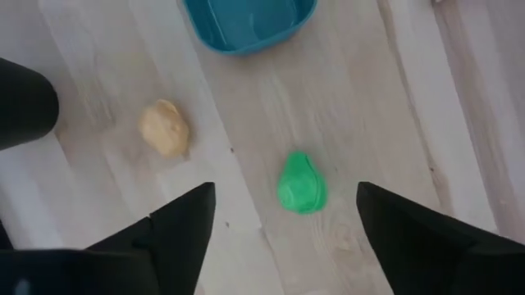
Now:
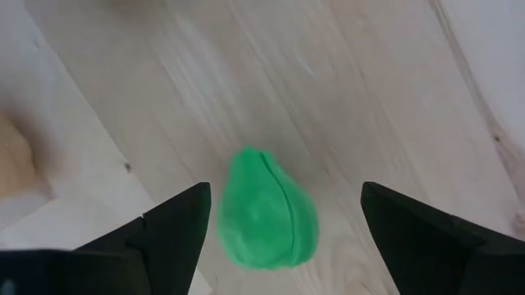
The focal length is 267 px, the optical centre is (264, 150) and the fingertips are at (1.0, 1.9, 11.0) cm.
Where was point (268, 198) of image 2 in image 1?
[306, 177]
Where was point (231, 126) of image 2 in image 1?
[290, 139]
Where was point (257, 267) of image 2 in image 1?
[292, 209]
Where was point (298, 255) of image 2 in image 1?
[316, 205]
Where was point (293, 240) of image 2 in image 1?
[315, 197]
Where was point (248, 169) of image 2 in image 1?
[297, 161]
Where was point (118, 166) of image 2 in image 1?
[226, 149]
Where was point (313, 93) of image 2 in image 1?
[337, 128]
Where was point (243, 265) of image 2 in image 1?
[285, 207]
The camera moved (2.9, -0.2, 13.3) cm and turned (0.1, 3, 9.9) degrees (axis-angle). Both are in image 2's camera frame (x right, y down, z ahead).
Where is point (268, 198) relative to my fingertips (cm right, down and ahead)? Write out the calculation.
In image 1: (306, 177)
Lens distortion: small
With the camera's turn undone = (306, 177) rotated by (-0.1, -3, -9.9) degrees = (296, 171)
Parallax in x = 296 - 268 = 28 px
Pixels from centre = 296 - 264 = 32 px
Depth = (focal length * move right - pixels from centre * move ahead) / parallax = (267 * 2.9 - 32 * 13.3) / 28 = (774.3 - 425.6) / 28 = 348.7 / 28 = 12.5 cm
Right of the camera = (x - centre x) * depth / focal length = (268 - 264) * 12.5 / 267 = 0.2 cm
Down from the camera = (y - centre y) * depth / focal length = (198 - 150) * 12.5 / 267 = 2.2 cm
Offset = (right, down, depth) - fingertips = (0.2, 2.2, 12.5) - (1.0, 1.9, 11.0) = (-0.8, 0.3, 1.5) cm
Between the fingers? maybe
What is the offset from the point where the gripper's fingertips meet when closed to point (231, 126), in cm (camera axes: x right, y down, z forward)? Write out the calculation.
In image 1: (290, 139)
Lens distortion: small
With the camera's turn undone = (290, 139) rotated by (-0.1, -3, -9.9) degrees = (274, 136)
Parallax in x = 274 - 231 = 43 px
Pixels from centre = 274 - 264 = 10 px
Depth = (focal length * move right - pixels from centre * move ahead) / parallax = (267 * 2.9 - 10 * 13.3) / 43 = (774.3 - 133) / 43 = 641.3 / 43 = 14.9 cm
Right of the camera = (x - centre x) * depth / focal length = (231 - 264) * 14.9 / 267 = -1.8 cm
Down from the camera = (y - centre y) * depth / focal length = (126 - 150) * 14.9 / 267 = -1.3 cm
Offset = (right, down, depth) - fingertips = (-1.8, -1.3, 14.9) - (1.0, 1.9, 11.0) = (-2.8, -3.2, 3.9) cm
Between the fingers? no
